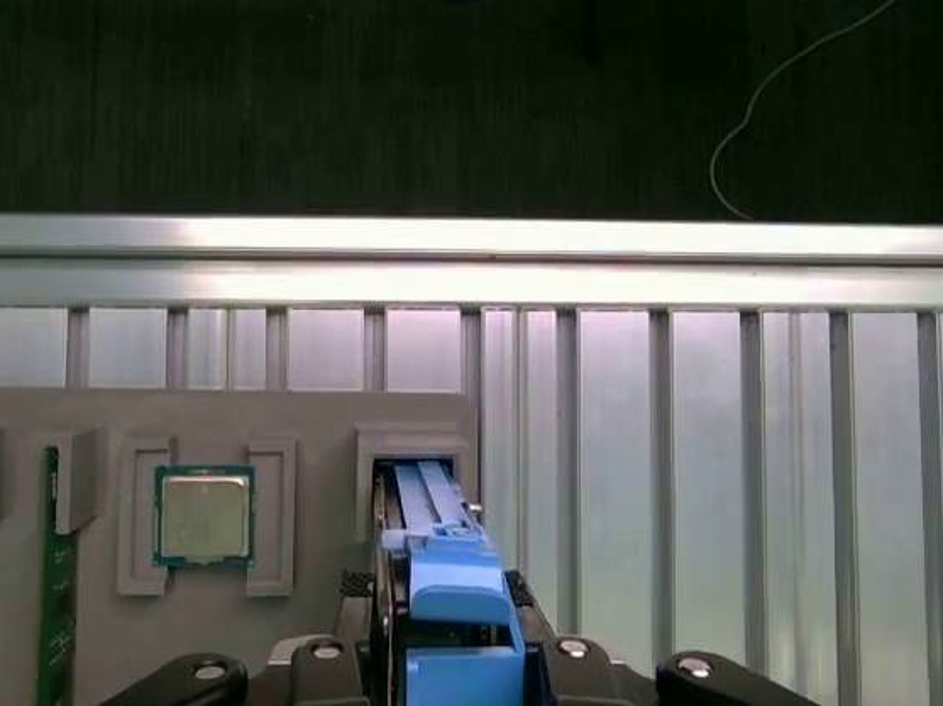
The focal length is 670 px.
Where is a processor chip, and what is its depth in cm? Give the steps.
Pixel: (207, 515)
Edges: (154, 515), (253, 515)
Size in pixels = 253 − 154 = 99 px
Real size ≈ 3.6 cm
Distance from the camera = focal length × real size ÷ size in pixels = 670 × 3.6 ÷ 99 = 24.4 cm
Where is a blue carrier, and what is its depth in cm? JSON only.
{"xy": [444, 579], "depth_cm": 11.9}
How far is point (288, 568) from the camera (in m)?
0.253
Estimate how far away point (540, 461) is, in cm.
27.6
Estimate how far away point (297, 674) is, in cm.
10.2
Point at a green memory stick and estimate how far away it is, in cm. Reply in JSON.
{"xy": [56, 606], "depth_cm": 24.0}
